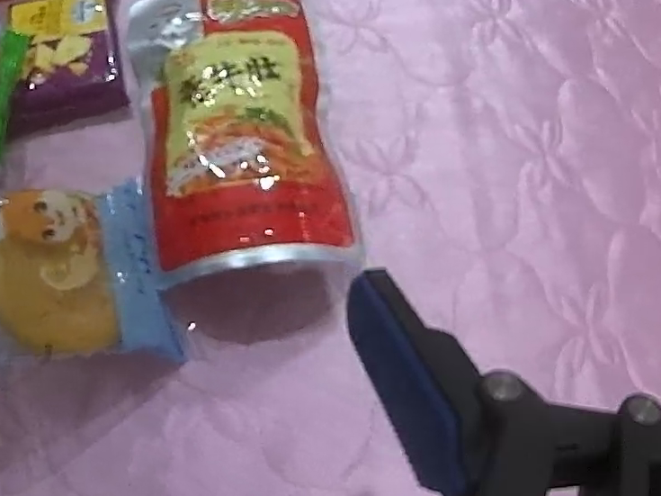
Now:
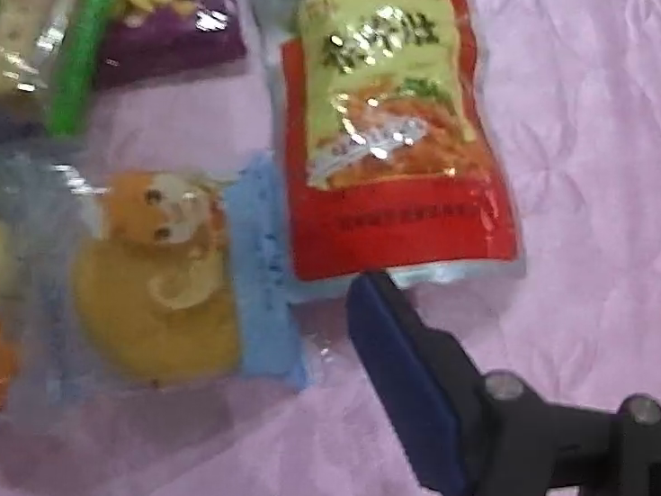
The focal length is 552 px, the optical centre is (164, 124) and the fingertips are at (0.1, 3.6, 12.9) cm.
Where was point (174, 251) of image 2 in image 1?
[58, 247]
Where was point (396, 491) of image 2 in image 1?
[277, 455]
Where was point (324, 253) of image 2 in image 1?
[179, 246]
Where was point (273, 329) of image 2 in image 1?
[146, 309]
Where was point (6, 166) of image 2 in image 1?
out of view
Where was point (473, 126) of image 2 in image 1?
[312, 143]
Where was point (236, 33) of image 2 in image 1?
[120, 86]
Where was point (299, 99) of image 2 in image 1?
[163, 131]
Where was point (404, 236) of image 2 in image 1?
[240, 228]
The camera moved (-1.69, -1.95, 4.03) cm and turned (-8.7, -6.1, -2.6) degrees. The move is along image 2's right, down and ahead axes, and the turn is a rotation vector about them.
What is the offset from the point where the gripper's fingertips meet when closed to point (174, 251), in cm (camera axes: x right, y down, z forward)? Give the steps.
In image 1: (58, 247)
Lens distortion: small
With the camera's turn undone = (58, 247) rotated by (8.7, 6.1, 2.6) degrees = (116, 157)
Shift in y = 157 - 251 = -94 px
Pixels from centre = 157 - 124 = 33 px
Depth = (focal length * move down - pixels from centre * move ahead) / shift = (552 * (-1.95) - 33 * 4.03) / (-94) = (-1076.4 - 132.99) / (-94) = -1209.39 / (-94) = 12.9 cm
Right of the camera = (x - centre x) * depth / focal length = (174 - 164) * 12.9 / 552 = 0.2 cm
Down from the camera = (y - centre y) * depth / focal length = (251 - 124) * 12.9 / 552 = 3.0 cm
Offset = (right, down, depth) - fingertips = (0.2, 3.0, 12.9) - (0.1, 3.6, 12.9) = (0.1, -0.6, 0.0) cm
Would closing now pinch that exact spot? yes
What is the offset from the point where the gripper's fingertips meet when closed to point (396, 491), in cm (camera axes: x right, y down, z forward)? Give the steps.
In image 1: (277, 455)
Lens distortion: too large to triangulate
Depth: about 11.8 cm
Right of the camera: about 6.4 cm
Down from the camera: about 10.2 cm
Offset = (right, down, depth) - fingertips = (6.4, 10.2, 11.8) - (0.1, 3.6, 12.9) = (6.3, 6.6, -1.1) cm
Would closing now pinch that exact spot? no
